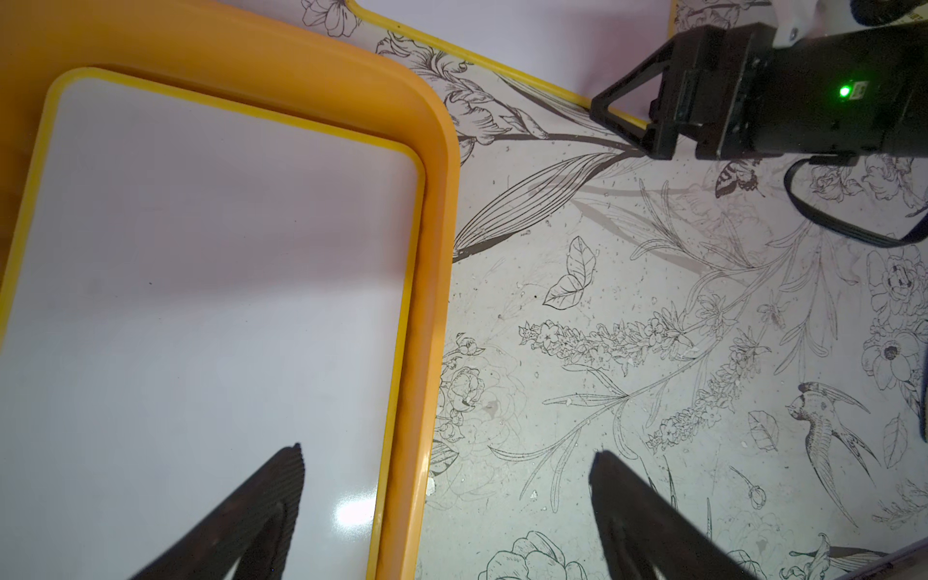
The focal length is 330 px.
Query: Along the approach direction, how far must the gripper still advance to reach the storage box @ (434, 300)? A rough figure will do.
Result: 10 cm
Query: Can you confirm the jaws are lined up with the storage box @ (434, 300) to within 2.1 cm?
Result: Yep
